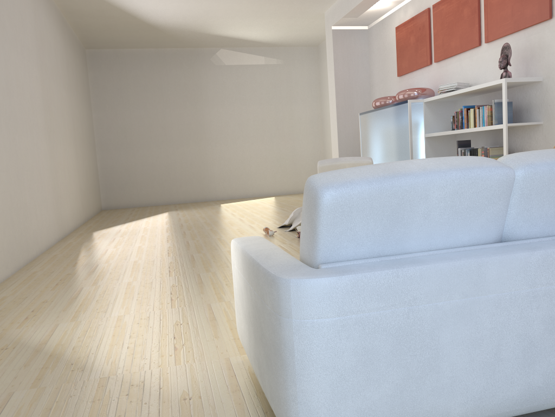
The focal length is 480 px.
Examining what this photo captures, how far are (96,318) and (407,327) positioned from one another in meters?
2.18

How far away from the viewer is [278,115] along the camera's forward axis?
11.8 m

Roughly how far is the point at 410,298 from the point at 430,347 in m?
0.16

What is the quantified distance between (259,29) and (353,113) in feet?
9.14

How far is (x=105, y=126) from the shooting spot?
428 inches

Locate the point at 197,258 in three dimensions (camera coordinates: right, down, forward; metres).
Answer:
(-0.77, 0.48, 4.58)

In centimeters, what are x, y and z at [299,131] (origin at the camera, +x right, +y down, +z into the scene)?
(56, -190, 1193)

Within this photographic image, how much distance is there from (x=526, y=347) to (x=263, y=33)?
9845 mm

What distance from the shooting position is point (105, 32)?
943 centimetres

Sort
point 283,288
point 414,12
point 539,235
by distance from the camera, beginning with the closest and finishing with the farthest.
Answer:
point 283,288 → point 539,235 → point 414,12

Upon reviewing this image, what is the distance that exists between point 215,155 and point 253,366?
10.0 meters

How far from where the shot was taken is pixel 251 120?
11.6 meters

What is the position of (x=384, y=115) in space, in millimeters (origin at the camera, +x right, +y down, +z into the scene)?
(1583, -1374, 7144)

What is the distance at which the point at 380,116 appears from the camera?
23.8 ft

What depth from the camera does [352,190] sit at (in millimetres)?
1335

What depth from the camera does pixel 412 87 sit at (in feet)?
24.9

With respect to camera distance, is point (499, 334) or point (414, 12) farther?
point (414, 12)

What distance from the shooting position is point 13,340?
8.61 feet

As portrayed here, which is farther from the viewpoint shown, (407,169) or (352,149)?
(352,149)

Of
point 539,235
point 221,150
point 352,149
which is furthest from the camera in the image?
point 221,150

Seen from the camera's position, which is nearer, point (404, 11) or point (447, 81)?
point (447, 81)

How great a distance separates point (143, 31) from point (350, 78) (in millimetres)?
4200

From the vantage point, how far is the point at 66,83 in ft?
26.2
